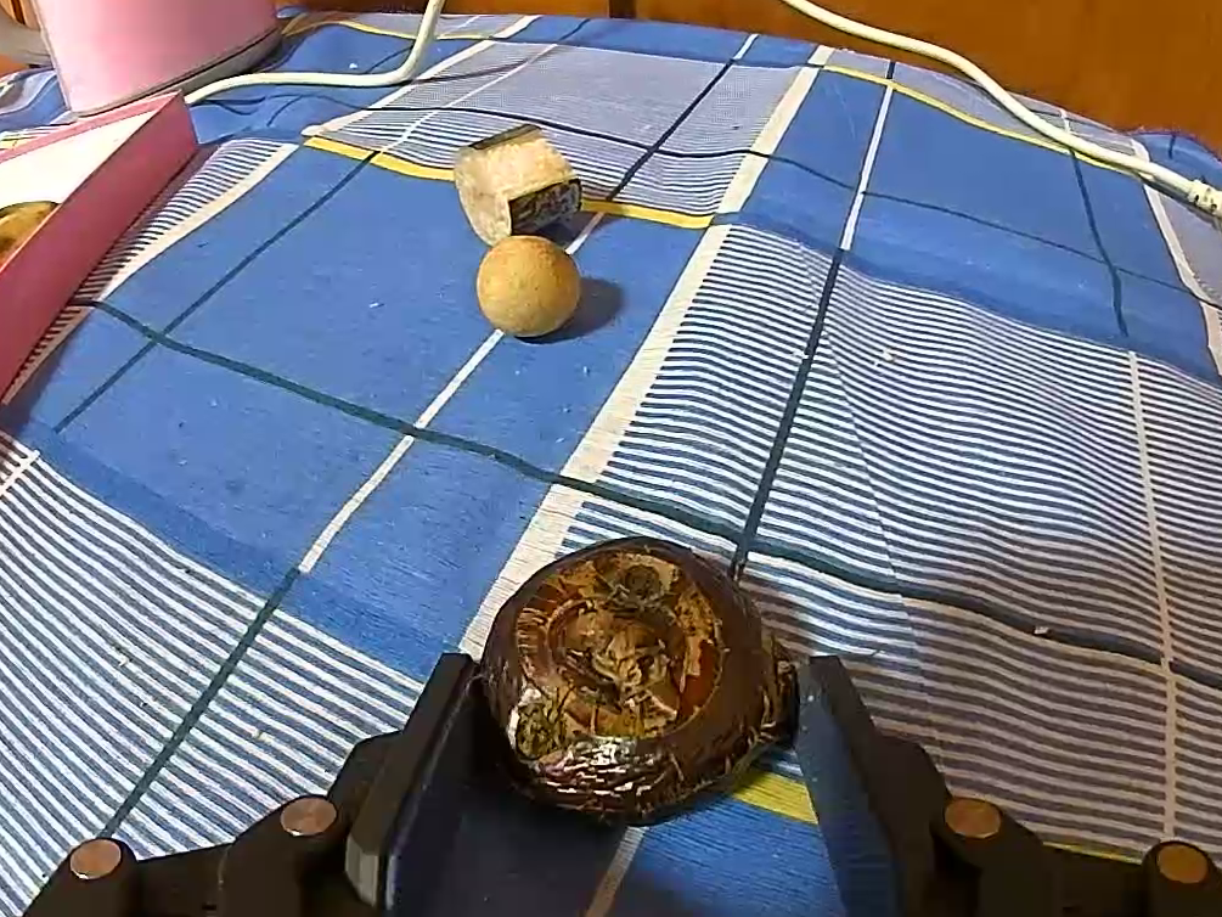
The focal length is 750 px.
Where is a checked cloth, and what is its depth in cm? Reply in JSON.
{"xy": [1020, 417], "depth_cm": 16.7}
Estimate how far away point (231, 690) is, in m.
0.116
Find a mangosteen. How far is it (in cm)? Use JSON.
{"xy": [637, 679], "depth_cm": 10.1}
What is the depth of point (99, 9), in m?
0.264
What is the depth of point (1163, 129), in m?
0.314
